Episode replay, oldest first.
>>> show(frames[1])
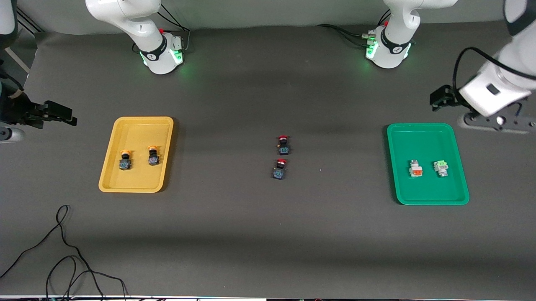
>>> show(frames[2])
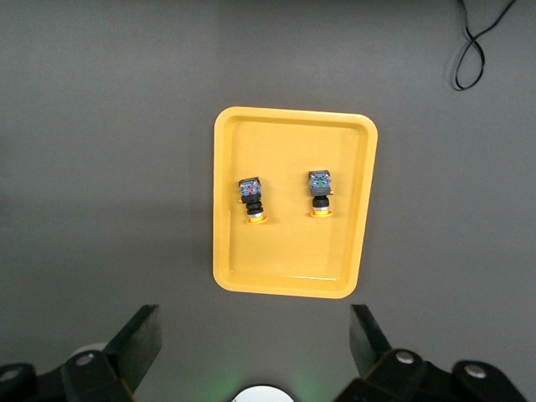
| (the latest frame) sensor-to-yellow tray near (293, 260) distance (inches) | 24 |
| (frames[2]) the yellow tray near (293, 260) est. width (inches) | 10 |
